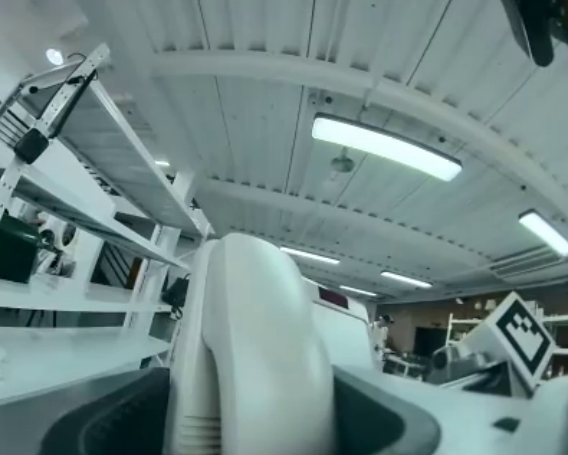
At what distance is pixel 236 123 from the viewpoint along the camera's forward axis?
83.75 inches

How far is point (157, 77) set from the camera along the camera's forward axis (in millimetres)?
1513

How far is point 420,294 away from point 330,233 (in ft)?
11.692

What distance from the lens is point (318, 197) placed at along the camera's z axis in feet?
10.308

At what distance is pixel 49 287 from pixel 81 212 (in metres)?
0.440

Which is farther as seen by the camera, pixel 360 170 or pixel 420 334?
pixel 420 334

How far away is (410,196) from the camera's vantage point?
8.400 ft

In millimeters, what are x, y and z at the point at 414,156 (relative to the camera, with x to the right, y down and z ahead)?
(989, -547, 1552)

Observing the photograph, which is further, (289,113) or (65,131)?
(289,113)

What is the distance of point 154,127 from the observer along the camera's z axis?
1883 mm

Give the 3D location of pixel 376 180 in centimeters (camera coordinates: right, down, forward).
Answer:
(107.0, -55.1, 250.4)

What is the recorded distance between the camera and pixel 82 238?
3.158 meters

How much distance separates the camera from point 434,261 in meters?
4.021

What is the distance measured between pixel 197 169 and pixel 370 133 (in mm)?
2162

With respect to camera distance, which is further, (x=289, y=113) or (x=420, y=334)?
(x=420, y=334)

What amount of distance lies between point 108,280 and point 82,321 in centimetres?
236.6

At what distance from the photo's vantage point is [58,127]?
0.451m
